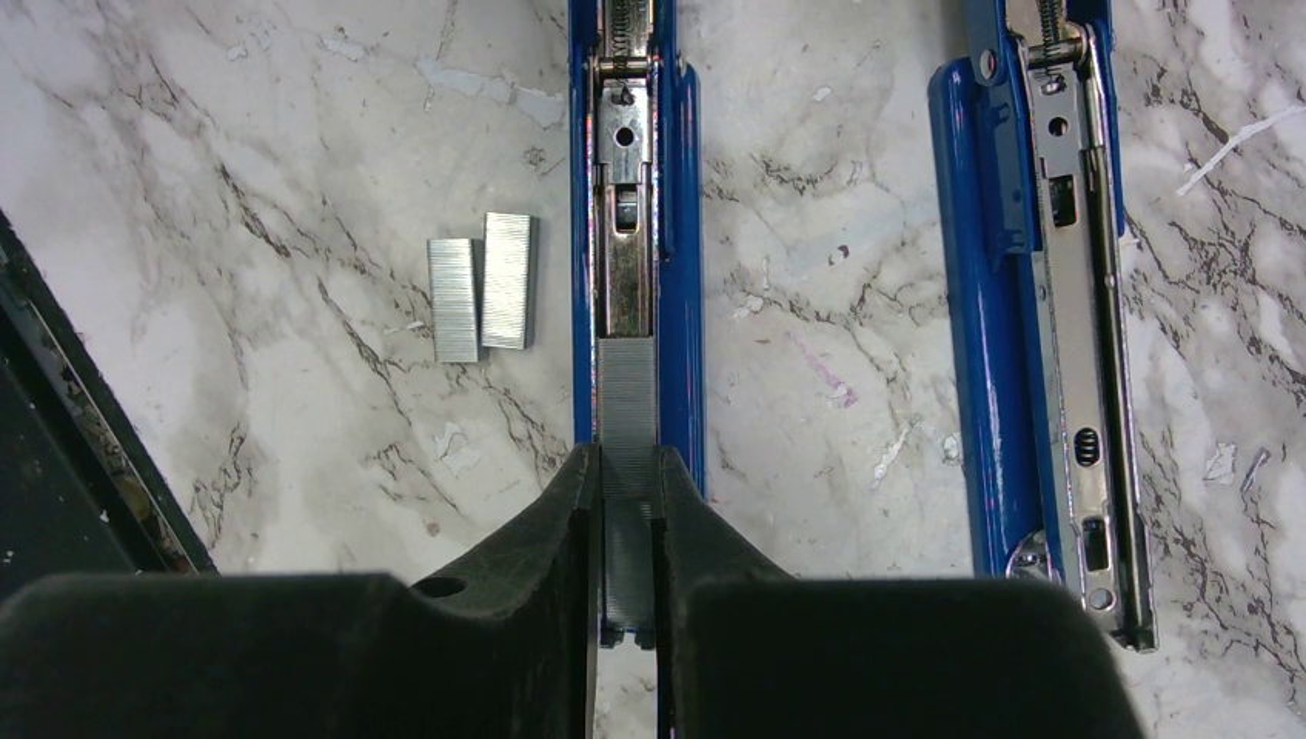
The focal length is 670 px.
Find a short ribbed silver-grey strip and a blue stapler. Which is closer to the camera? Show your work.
Short ribbed silver-grey strip: pixel (450, 253), depth ≈ 17.5 cm
Blue stapler: pixel (1021, 99), depth ≈ 13.9 cm
Compare the depths: 13.9 < 17.5
Answer: blue stapler
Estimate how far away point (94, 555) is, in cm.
20.8
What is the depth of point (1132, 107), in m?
0.162
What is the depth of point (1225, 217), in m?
0.165
